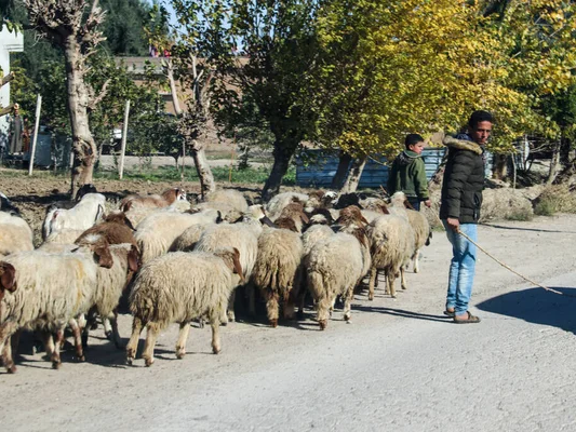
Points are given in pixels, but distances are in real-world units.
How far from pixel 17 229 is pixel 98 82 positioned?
17.6 meters

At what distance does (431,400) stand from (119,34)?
4491 cm

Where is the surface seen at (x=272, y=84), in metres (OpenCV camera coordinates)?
(-0.30, -2.60, 16.44)

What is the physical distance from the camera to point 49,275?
714 cm

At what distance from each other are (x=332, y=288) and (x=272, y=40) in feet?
29.3

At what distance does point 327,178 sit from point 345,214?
58.9ft

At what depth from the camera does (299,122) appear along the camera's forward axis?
1623 centimetres

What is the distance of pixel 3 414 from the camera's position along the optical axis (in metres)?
6.03

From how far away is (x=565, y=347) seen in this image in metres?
7.93

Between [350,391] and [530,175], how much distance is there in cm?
2291

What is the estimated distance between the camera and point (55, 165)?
84.0 ft

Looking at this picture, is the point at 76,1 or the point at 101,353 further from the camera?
the point at 76,1

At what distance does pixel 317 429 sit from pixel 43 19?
30.2ft

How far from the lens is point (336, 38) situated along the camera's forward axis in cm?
1519

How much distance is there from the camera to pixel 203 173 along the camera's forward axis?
15929mm

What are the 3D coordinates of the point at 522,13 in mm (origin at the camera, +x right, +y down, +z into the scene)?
(5496, -4748, 19488)

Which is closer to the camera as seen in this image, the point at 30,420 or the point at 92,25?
the point at 30,420

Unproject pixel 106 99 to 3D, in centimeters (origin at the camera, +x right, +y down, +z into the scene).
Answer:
(-571, -366, 2617)

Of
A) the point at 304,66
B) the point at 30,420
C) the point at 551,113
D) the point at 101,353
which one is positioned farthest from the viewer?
the point at 551,113

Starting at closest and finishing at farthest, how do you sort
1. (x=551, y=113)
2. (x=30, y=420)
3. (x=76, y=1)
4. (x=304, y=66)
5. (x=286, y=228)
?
(x=30, y=420), (x=286, y=228), (x=76, y=1), (x=304, y=66), (x=551, y=113)

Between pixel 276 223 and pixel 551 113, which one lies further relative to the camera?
pixel 551 113

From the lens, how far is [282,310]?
9.43 meters

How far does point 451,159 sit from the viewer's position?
8.81 m
